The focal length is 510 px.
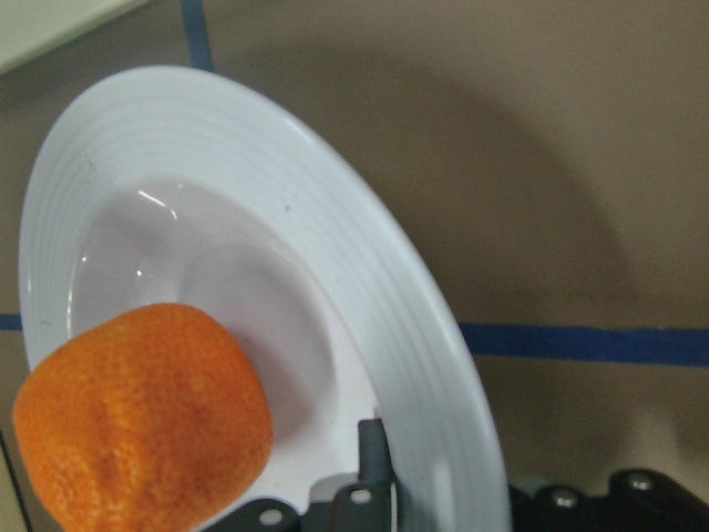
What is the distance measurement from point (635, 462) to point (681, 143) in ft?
0.282

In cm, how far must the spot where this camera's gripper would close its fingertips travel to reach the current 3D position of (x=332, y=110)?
10.9

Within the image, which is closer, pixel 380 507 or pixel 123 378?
pixel 380 507

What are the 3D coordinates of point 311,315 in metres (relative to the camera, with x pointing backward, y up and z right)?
(-0.158, -0.016, -0.015)

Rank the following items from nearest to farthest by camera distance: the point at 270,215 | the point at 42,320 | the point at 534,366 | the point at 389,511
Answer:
the point at 389,511, the point at 270,215, the point at 534,366, the point at 42,320

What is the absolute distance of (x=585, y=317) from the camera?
0.453 ft

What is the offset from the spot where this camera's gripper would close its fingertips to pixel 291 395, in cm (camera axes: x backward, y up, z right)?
(-1.0, 1.6, -3.4)

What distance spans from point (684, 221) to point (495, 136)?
5.0 centimetres

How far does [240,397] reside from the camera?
0.158m

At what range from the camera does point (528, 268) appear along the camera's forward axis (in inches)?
5.58

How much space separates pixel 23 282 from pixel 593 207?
0.206 m

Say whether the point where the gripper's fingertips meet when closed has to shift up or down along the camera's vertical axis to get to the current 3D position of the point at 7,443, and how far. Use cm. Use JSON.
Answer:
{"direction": "down", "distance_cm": 5.3}

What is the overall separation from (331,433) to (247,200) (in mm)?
80

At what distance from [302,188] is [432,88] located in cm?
5.2

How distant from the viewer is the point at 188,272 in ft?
0.583

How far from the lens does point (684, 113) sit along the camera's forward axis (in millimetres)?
117

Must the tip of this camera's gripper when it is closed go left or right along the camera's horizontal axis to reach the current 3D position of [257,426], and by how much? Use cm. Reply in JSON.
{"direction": "left", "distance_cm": 4.3}

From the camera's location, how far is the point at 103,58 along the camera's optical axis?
0.206 metres

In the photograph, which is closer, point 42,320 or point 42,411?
point 42,411

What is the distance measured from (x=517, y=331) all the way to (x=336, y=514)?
73mm

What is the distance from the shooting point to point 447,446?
11.0 cm

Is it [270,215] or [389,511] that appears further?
[270,215]

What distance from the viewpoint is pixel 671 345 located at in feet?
0.427

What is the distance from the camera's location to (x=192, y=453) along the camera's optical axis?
141 mm

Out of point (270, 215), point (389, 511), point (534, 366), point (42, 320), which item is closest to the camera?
point (389, 511)

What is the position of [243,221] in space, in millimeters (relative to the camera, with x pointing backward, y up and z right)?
(-148, 12, -34)

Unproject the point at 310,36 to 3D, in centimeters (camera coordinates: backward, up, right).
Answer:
(-15.6, 6.9, -1.5)
